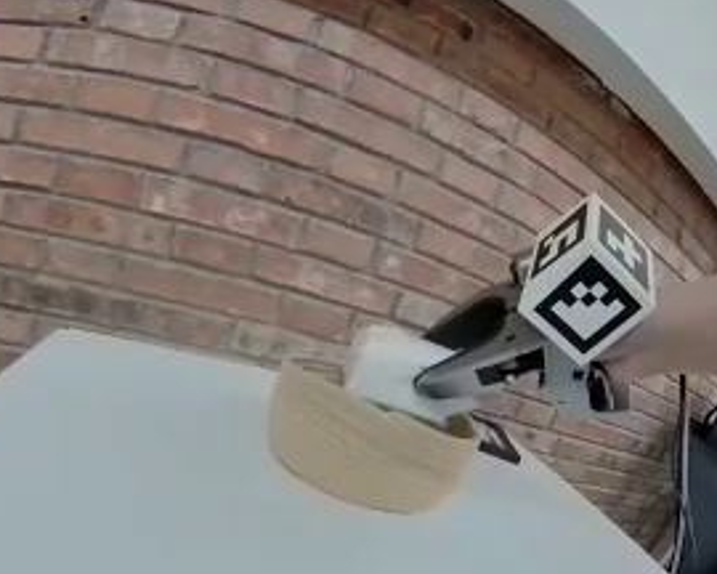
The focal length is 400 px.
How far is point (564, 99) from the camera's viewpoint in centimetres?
73.9

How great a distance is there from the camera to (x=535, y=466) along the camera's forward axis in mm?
596

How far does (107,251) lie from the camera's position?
1.707 feet

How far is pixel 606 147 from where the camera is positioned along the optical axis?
0.790 m

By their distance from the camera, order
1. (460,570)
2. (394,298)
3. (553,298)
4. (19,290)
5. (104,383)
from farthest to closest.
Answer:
(394,298) → (19,290) → (104,383) → (460,570) → (553,298)

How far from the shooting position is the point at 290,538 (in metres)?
0.249

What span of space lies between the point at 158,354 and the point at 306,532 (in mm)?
369

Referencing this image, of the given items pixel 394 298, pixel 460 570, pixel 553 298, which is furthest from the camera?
pixel 394 298

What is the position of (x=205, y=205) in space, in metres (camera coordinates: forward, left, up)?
(0.562, 0.212, 0.122)

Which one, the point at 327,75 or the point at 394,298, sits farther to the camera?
the point at 394,298

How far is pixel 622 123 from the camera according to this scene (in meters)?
0.797

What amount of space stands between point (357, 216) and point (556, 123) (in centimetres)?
43.1

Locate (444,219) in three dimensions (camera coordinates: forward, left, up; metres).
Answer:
(0.691, -0.142, 0.114)

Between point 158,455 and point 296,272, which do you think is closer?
point 158,455

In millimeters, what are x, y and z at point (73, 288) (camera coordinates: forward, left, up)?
(506, 408, 20)

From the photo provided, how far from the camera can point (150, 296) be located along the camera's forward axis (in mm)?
548

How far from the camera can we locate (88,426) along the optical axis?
292 millimetres

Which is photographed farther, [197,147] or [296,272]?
[296,272]

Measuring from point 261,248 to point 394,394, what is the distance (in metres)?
0.342

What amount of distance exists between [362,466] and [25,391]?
13.20 inches

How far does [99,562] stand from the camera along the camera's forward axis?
0.163 m

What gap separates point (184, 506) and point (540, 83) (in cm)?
84.5

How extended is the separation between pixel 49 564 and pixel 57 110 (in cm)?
57.5
